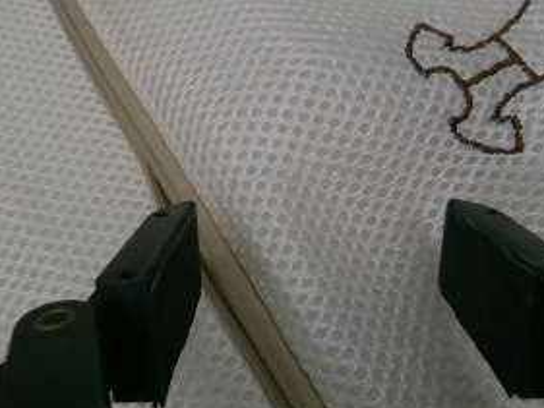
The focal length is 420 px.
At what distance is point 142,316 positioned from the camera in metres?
0.066

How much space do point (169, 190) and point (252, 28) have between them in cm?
6.2

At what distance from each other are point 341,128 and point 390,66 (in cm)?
2.7

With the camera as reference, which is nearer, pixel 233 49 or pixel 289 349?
pixel 289 349

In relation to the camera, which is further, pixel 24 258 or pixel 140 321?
pixel 24 258

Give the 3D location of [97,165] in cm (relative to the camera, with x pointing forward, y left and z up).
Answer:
(14.2, 5.8, 1.3)

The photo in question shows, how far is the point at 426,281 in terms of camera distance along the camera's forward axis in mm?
116

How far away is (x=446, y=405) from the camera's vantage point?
0.109 meters

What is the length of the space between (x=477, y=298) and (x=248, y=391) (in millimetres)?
71

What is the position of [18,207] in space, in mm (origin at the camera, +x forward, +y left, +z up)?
(141, 84, -1)

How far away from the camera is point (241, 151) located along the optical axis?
129 mm

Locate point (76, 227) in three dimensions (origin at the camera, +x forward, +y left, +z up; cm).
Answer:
(13.7, 6.3, -0.7)

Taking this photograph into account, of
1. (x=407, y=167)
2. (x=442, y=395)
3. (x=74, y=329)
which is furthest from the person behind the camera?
(x=407, y=167)

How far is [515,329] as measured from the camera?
0.068 metres

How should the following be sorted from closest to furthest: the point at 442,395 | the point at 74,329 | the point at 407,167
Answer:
the point at 74,329 → the point at 442,395 → the point at 407,167

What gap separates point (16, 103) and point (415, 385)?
163 millimetres

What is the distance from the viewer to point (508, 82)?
0.128 metres

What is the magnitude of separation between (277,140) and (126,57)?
68 millimetres

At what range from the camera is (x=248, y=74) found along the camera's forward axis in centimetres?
13.7

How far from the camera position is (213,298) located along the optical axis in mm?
122

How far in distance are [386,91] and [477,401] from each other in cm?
9.0

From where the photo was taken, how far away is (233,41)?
14.3cm

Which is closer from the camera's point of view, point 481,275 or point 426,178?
point 481,275
